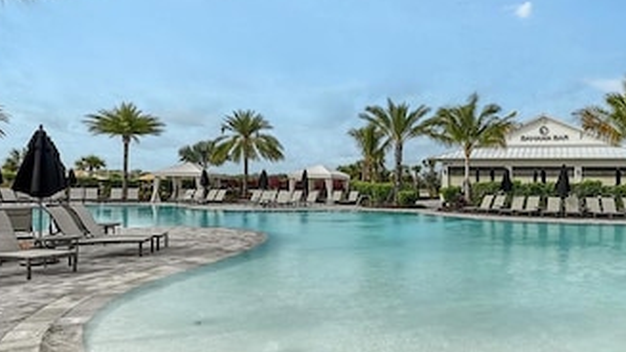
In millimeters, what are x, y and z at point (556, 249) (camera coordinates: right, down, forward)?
(6148, 1879, 12579)

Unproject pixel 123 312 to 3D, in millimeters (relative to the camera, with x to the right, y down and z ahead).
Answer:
(-2201, 1679, 7229)

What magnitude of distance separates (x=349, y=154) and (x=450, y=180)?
9322mm

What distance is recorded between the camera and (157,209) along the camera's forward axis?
32384mm

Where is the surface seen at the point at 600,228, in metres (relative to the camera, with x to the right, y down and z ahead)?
(10.55, 1.96, 17.97)

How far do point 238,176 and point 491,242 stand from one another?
35.2 metres

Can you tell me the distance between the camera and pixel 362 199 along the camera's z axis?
33221 mm

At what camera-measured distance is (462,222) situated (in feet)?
69.9

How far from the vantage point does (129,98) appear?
40.9 m

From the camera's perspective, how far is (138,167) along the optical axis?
50.3 metres

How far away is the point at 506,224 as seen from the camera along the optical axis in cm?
1991

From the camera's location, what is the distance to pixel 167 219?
2574cm

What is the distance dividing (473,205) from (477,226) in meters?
8.81

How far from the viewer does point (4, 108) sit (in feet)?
125

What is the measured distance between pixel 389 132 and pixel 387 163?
12.8 metres

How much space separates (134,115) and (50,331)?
1415 inches

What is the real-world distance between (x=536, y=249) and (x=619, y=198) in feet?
40.7

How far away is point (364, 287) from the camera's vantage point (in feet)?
27.9
